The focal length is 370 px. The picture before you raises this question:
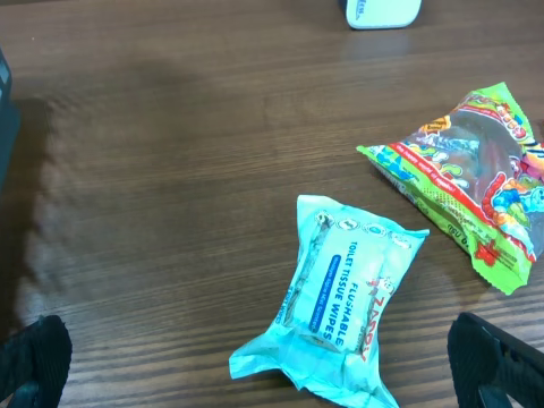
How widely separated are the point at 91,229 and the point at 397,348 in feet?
0.714

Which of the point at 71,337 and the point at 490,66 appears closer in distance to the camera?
the point at 71,337

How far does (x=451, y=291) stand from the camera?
9.15 inches

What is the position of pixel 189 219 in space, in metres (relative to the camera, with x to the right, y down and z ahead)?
(-0.060, 0.011, 0.268)

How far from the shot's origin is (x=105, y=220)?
26.6 centimetres

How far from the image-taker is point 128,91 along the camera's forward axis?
370 millimetres

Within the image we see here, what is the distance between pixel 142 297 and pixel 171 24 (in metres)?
0.373

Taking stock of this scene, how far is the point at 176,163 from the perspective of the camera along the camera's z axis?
0.996 ft

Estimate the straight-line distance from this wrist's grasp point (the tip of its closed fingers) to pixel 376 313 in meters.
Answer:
0.101

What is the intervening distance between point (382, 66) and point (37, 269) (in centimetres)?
37.2

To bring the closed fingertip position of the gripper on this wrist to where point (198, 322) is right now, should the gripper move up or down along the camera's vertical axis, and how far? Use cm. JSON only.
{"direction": "down", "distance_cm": 3.7}

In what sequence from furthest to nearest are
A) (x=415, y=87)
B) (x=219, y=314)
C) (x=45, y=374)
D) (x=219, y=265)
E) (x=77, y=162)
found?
(x=415, y=87) → (x=77, y=162) → (x=219, y=265) → (x=219, y=314) → (x=45, y=374)

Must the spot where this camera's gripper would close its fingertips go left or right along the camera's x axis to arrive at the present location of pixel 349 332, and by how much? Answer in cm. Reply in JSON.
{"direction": "right", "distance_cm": 4.0}

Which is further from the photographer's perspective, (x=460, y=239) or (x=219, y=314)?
(x=460, y=239)

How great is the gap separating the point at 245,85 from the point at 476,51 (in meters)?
0.269

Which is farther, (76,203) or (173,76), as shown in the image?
(173,76)

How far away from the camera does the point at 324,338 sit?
0.171 meters

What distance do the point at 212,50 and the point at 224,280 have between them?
295mm

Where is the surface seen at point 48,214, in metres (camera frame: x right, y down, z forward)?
(-0.168, 0.008, 0.269)

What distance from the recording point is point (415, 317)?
0.727 ft

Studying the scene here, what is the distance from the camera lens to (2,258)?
0.803 ft

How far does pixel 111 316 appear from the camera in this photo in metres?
0.220

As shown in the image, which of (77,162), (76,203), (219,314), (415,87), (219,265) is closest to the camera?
(219,314)

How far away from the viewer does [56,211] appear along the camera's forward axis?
27.1 centimetres

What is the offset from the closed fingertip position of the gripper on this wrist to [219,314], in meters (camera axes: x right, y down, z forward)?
(-0.029, 0.033, 0.127)

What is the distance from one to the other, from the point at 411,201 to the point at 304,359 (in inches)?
6.20

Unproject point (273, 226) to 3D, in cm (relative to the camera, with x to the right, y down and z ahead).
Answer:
(0.1, 1.6, 26.4)
